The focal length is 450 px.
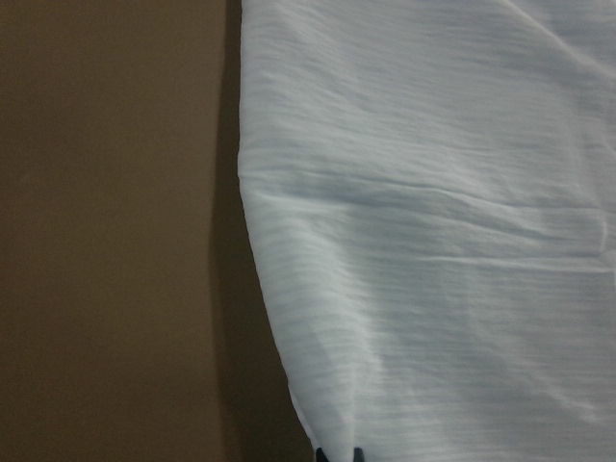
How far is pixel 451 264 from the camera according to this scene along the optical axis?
8.17 inches

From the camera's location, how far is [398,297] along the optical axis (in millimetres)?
198

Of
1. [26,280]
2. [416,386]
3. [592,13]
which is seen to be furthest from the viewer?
[592,13]

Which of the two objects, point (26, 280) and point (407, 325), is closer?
point (26, 280)

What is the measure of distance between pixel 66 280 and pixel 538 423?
0.21 metres

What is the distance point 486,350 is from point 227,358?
11.5cm

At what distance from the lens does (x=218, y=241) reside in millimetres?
188

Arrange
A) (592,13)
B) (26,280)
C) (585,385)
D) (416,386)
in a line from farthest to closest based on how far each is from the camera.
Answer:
1. (592,13)
2. (585,385)
3. (416,386)
4. (26,280)

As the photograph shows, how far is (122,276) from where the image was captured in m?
0.18

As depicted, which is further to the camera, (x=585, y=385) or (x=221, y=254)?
(x=585, y=385)

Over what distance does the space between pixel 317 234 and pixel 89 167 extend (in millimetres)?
97

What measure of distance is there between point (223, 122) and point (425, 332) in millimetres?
129

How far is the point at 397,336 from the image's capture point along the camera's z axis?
194mm

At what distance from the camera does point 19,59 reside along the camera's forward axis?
0.613ft

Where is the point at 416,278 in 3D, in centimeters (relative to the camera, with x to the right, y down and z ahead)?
(4.9, 2.0, 20.2)

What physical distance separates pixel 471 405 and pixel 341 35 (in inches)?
7.22

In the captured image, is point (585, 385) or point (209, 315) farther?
point (585, 385)

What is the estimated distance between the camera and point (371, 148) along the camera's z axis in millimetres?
211

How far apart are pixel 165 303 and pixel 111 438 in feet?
0.17

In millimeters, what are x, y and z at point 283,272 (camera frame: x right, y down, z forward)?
(-10, 15, 171)

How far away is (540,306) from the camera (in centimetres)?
21.3

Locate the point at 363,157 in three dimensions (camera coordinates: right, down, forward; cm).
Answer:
(2.6, -3.6, 20.9)

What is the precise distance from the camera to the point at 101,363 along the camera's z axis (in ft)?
0.55
